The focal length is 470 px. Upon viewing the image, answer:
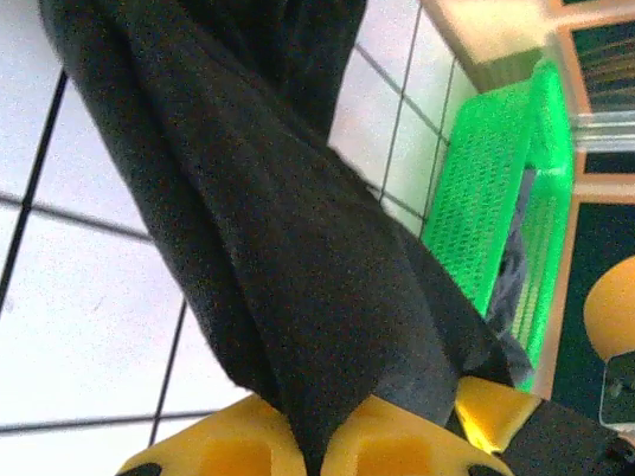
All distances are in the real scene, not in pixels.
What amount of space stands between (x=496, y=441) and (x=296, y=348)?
178mm

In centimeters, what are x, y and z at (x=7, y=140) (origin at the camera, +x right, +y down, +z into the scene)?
(-13.2, -4.2, 19.4)

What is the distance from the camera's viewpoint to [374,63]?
41.8 centimetres

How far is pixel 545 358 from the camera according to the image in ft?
2.219

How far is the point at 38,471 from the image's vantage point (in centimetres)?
21.6

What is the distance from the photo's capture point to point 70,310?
22.2cm

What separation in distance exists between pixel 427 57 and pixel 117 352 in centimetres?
42.0

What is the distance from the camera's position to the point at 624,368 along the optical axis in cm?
26.7

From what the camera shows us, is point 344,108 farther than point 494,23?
No

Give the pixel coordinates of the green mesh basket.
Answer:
[492, 181]

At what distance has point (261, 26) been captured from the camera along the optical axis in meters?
0.285

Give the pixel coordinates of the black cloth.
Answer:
(278, 252)

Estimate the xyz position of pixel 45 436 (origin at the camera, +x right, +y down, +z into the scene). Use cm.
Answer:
(-13.1, 9.5, 21.8)

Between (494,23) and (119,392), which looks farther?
(494,23)

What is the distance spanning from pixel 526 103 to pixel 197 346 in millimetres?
413

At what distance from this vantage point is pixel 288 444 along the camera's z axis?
0.225 feet

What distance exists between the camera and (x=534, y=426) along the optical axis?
21.6 centimetres

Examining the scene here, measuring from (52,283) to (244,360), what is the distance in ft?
0.587

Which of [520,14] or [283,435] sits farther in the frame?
[520,14]
